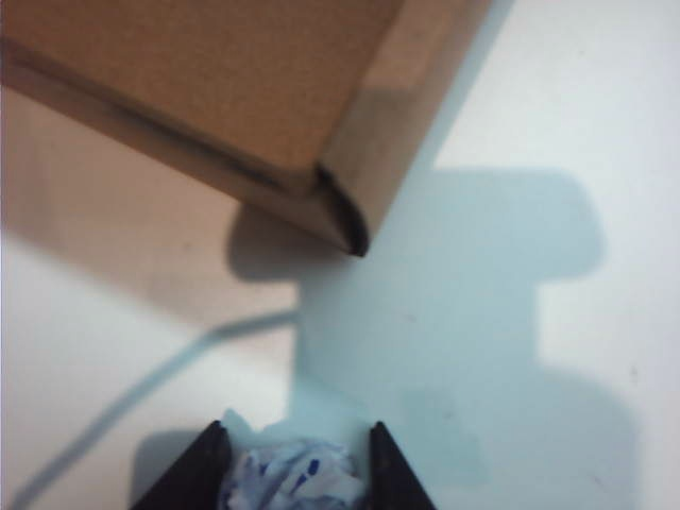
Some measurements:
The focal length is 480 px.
Input: In the actual world, the spot at pixel 316,410 is how far from the spot at pixel 353,259?
Options: 3.5 cm | 1.8 cm
Output: 3.5 cm
Input: In the actual world, the spot at pixel 201,100 is how far from the spot at pixel 138,249?
Options: 8.1 cm | 3.8 cm
Output: 3.8 cm
Input: In the actual world, the spot at pixel 499,111 is how far from the spot at pixel 281,383?
Options: 11.9 cm | 7.9 cm
Output: 7.9 cm
